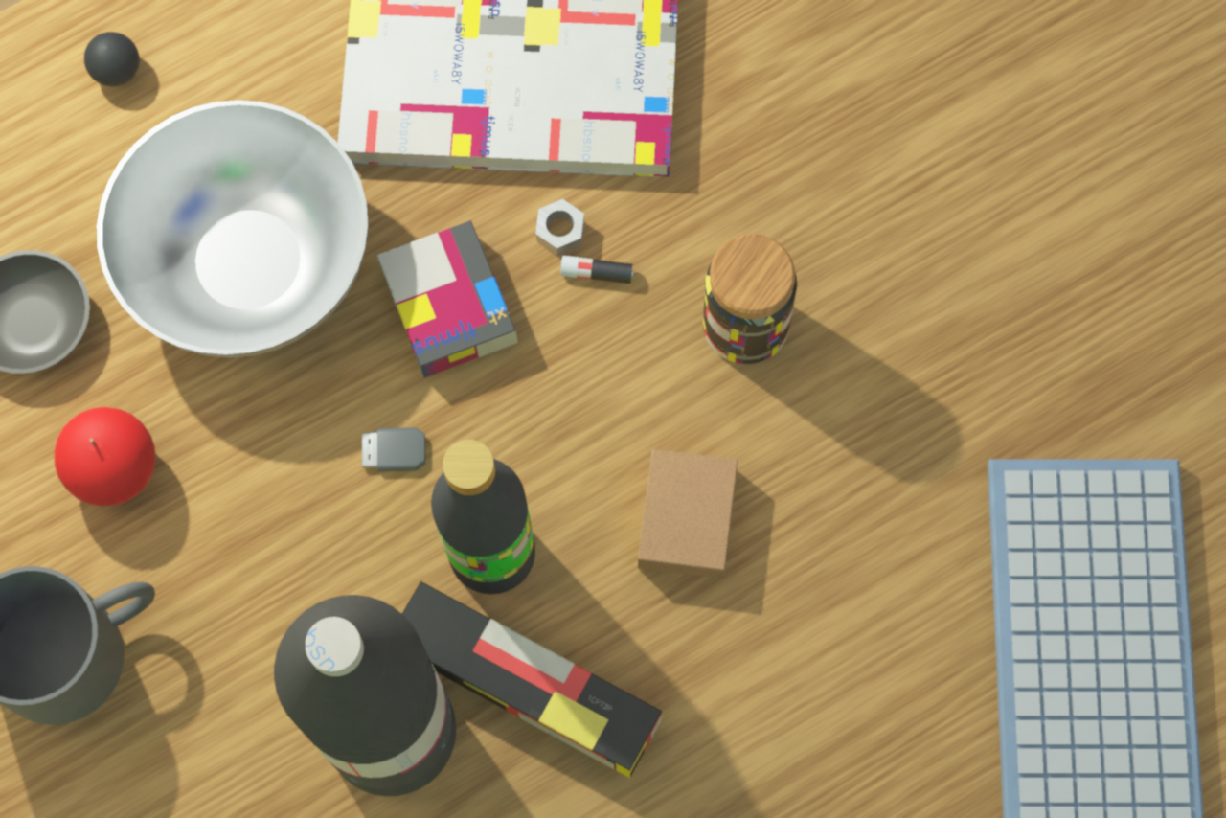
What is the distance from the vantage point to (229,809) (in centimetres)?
156.8

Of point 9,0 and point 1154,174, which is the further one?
point 9,0

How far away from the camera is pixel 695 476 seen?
62.99 inches

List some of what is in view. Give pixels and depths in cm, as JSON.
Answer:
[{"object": "jar", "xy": [749, 299], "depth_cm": 154.9}, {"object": "nut", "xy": [553, 215], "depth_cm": 167.3}]

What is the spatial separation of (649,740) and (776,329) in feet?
0.948

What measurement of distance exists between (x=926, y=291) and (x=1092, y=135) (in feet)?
0.562

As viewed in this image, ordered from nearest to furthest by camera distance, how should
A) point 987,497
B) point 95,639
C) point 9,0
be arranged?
1. point 95,639
2. point 987,497
3. point 9,0

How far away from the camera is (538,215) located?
1.666 metres

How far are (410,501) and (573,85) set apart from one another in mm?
322

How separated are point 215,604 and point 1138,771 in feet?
2.062

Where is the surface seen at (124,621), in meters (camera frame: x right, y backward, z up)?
(-0.328, -1.583, -0.143)

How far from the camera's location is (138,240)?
1.652m

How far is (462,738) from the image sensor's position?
5.181ft

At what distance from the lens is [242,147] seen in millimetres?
1669

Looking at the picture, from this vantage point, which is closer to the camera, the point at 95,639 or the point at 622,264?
the point at 95,639

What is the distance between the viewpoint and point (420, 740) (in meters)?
1.435

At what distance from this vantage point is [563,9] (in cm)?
170.5

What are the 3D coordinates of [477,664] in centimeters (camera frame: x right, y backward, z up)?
(-9.0, -155.7, -16.9)
